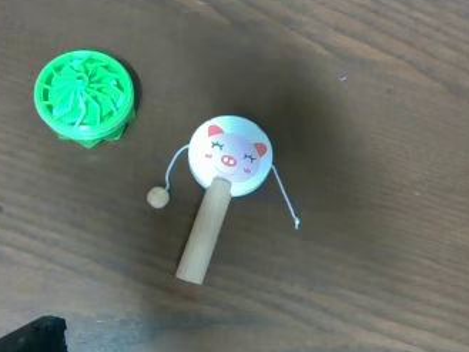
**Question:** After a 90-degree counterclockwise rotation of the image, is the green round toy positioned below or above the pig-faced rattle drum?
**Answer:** below

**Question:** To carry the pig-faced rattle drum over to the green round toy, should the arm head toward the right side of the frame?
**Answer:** no

